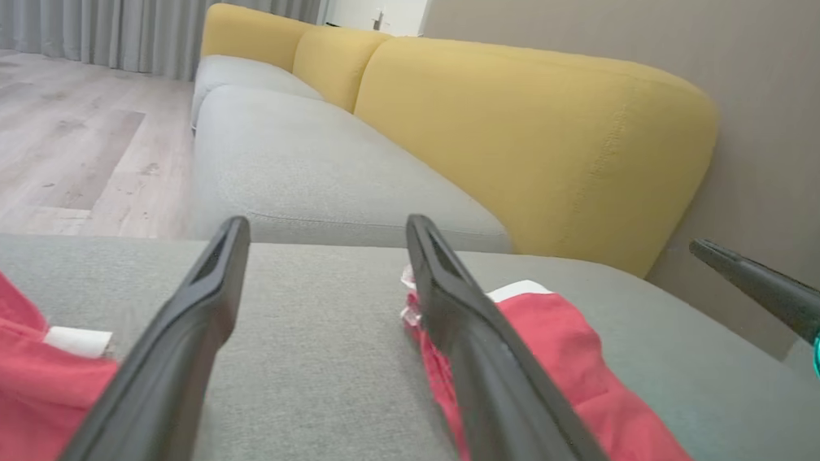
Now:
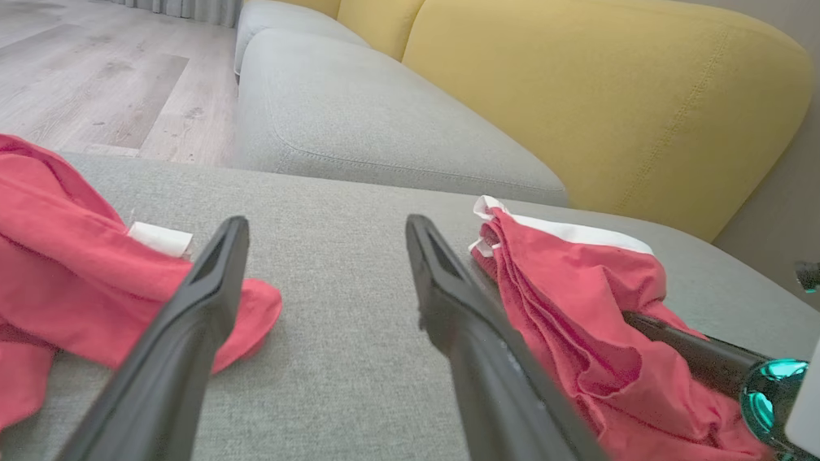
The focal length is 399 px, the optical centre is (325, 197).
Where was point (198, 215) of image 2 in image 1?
[131, 299]
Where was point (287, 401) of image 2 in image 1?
out of view
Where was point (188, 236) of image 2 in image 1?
[107, 334]
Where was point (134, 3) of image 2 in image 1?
[90, 60]
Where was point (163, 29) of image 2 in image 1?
[119, 85]
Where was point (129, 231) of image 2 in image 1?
[46, 337]
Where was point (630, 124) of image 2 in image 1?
[559, 170]
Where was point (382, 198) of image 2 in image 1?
[322, 263]
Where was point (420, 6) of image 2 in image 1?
[367, 60]
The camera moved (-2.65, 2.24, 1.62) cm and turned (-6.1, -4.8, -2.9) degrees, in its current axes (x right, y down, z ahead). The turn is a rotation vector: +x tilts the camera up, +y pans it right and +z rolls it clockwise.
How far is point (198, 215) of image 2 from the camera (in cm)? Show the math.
Match in image 1: (131, 299)
Lens distortion: small
Without the rotation = (131, 299) rotated by (6.1, 4.8, 2.9) degrees = (171, 243)
Disparity in y = 243 - 215 = 28 px
Pixels from centre = 243 - 197 = 46 px
Depth = (focal length * move down - pixels from centre * move ahead) / disparity = (399 * 2.24 - 46 * 1.62) / 28 = (893.76 - 74.52) / 28 = 819.24 / 28 = 29.3 cm
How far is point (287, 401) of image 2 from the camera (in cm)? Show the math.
Match in image 1: out of view, so can't triangulate
Depth: about 17.2 cm
